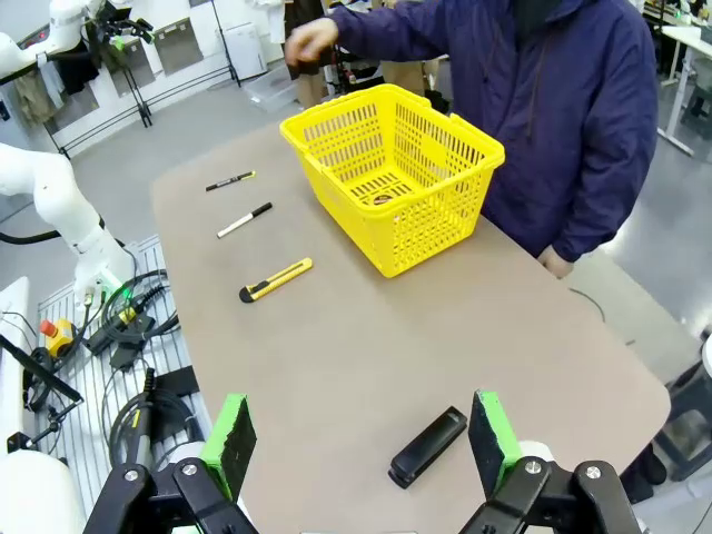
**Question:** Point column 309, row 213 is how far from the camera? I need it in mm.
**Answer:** The depth is 830 millimeters.

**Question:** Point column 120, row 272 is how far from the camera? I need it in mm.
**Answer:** The depth is 948 millimeters.

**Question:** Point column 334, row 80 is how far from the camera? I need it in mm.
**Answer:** The depth is 3071 millimeters.

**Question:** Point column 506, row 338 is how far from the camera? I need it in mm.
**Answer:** The depth is 578 millimeters.

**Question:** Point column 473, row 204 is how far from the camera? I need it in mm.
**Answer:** The depth is 632 millimeters.

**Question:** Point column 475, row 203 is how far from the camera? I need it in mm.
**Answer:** The depth is 631 millimeters.

